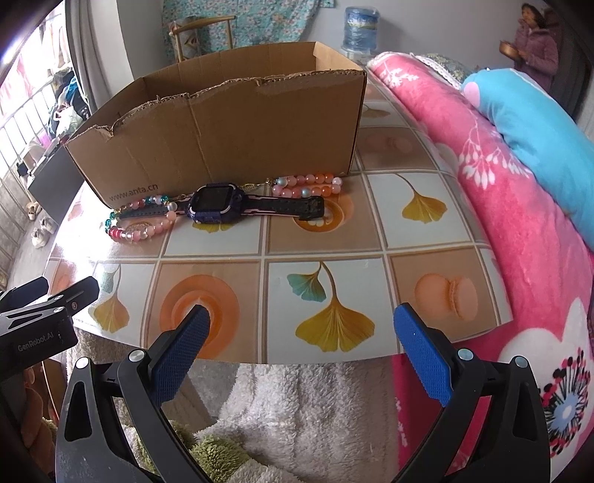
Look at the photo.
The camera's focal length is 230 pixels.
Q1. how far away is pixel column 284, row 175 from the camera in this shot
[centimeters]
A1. Pixel column 284, row 175 has a depth from the camera of 20.8 cm.

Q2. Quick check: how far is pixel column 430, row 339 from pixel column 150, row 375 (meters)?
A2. The estimated distance from pixel column 150, row 375 to pixel column 430, row 339 is 0.112 m.

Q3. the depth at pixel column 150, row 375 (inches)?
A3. Relative to the camera, pixel column 150, row 375 sits at a depth of 2.4 in.

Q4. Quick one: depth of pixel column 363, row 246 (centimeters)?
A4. The camera sees pixel column 363, row 246 at a depth of 17.7 cm.

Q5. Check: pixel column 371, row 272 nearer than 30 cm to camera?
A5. Yes.

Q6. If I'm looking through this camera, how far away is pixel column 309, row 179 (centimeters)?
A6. Looking through the camera, pixel column 309, row 179 is about 21.0 cm away.

